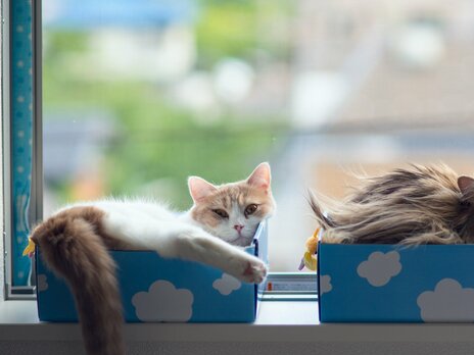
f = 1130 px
[request] Do you think pixel <125, 61> or the blue box at <162, 290> is closer to the camera?
[reply] the blue box at <162, 290>
[request] how far past pixel <460, 187> is pixel <351, 110>, depth-wise
[reply] 30 cm
[request] Looking at this photo, what's the depth of pixel <15, 171>?
[reply] 209 cm
[request] Say how far the blue box at <162, 290> is from pixel <460, 187>.
[reply] 50 cm
